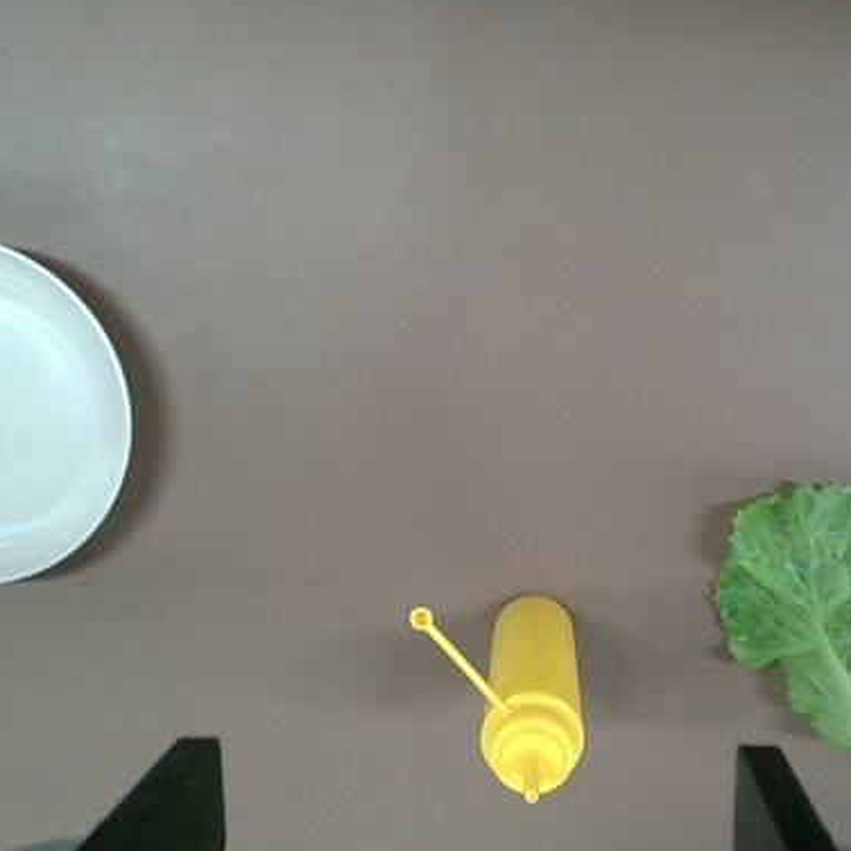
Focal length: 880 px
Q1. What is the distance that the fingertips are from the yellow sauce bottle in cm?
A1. 23.5 centimetres.

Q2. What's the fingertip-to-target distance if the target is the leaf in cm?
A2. 38.9 centimetres.

